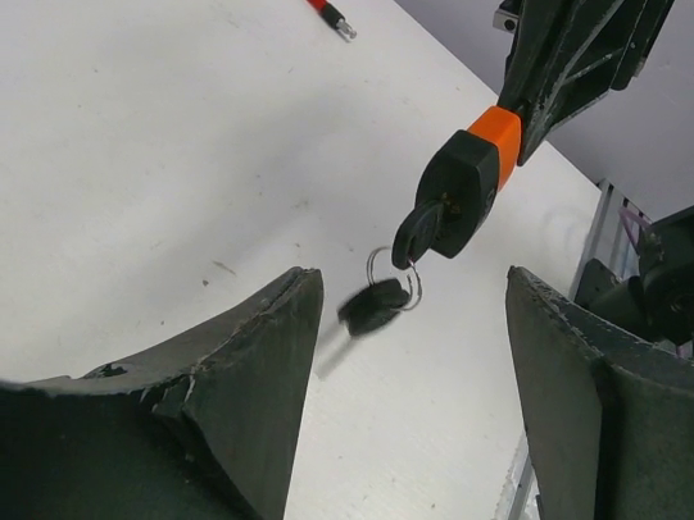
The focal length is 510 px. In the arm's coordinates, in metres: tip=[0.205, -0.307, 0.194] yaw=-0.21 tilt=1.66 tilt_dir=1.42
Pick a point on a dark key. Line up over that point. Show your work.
Dark key: pixel (368, 309)
Spot straight below the gripper: (232, 461)
Gap right in the image ≈ 0.064 m
Gap up in the image ≈ 0.115 m
Image right, in the arm's axes = (cos(yaw), sin(yaw)) = (cos(-0.21), sin(-0.21)) = (0.978, -0.208)
Image up, in the arm's axes = (-sin(yaw), cos(yaw)) = (0.208, 0.978)
Move = gap right * image right + gap up * image up = 0.064 * (0.978, -0.208) + 0.115 * (0.208, 0.978) = (0.087, 0.099) m
Target = tip + move = (0.205, -0.307) + (0.087, 0.099) = (0.292, -0.208) m
Length of the move = sqrt(0.087^2 + 0.099^2) = 0.132 m
Lined up to begin with (within 0.02 m)? 0.132 >= 0.02, so no
